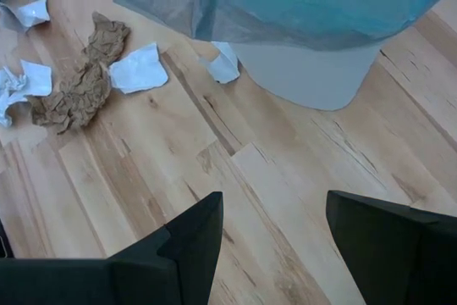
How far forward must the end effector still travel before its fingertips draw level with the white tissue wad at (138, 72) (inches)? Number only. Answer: 13.1
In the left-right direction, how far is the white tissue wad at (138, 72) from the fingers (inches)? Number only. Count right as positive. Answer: -7.0
